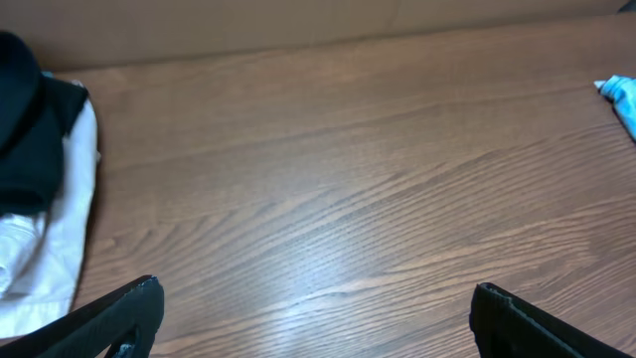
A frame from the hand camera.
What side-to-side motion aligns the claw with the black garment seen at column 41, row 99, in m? 0.267 m left
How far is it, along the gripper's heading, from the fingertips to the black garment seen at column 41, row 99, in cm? 23.8 cm
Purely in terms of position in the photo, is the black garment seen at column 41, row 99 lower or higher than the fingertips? higher
